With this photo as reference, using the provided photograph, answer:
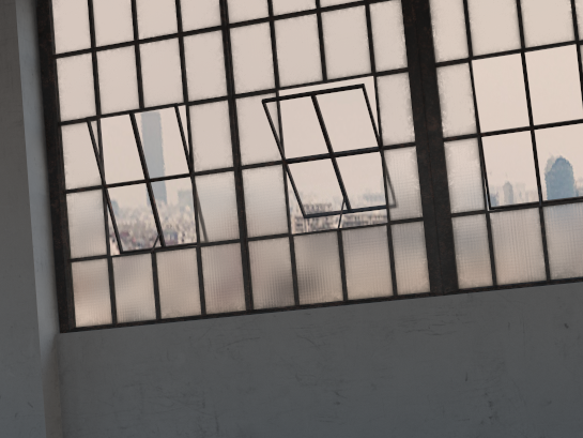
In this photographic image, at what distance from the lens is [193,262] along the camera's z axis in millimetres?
5997

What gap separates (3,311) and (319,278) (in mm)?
2014

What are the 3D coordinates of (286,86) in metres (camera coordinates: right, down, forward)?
(-0.03, -0.82, 5.90)

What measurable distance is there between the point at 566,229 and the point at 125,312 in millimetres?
2789

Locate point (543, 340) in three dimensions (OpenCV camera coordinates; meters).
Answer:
(1.42, 0.68, 5.23)

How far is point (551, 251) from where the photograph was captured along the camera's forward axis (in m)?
5.33

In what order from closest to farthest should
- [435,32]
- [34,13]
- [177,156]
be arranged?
[435,32] → [177,156] → [34,13]

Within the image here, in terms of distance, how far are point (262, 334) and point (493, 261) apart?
1.45m

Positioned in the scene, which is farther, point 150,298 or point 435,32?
point 150,298

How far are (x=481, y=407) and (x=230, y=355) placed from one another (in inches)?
61.0

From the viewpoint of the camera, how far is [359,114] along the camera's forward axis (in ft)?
18.2

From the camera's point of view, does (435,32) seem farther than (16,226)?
No

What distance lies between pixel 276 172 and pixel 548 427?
221 centimetres

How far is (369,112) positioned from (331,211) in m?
0.82

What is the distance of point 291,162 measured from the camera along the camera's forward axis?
230 inches

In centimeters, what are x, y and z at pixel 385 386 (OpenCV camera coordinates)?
(55, 97, 549)

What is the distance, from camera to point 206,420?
581 centimetres

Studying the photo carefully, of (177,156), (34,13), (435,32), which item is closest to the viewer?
(435,32)

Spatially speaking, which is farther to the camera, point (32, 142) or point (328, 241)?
point (32, 142)

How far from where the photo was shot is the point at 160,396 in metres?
5.91

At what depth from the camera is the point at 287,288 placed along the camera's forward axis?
580cm

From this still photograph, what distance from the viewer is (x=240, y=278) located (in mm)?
5894

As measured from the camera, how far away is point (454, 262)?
547 centimetres
